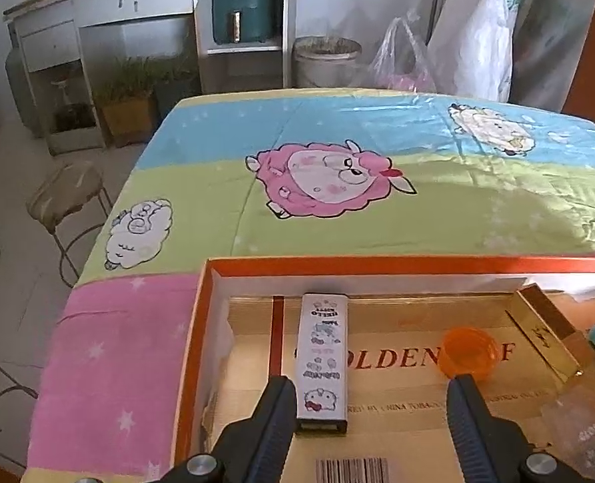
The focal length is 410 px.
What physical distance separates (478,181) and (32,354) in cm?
118.0

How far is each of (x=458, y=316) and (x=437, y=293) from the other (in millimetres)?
18

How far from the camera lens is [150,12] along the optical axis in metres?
1.261

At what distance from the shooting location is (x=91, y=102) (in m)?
1.512

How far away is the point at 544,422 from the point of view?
0.161 meters

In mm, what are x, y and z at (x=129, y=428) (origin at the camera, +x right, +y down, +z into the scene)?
(-89, 90, 181)

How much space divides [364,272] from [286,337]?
5.5 centimetres

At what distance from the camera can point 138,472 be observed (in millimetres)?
164

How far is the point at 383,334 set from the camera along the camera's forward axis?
0.696 ft

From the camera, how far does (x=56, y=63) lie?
4.530 feet

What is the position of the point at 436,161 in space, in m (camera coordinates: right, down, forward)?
(0.118, -0.071, 0.335)

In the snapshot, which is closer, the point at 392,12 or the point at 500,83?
the point at 500,83

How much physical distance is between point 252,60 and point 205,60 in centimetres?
18.9

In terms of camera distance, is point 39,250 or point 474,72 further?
point 39,250

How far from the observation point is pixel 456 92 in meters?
1.200

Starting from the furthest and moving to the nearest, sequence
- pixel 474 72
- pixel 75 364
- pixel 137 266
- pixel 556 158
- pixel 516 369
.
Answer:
1. pixel 474 72
2. pixel 556 158
3. pixel 137 266
4. pixel 75 364
5. pixel 516 369

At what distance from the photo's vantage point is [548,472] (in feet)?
0.199
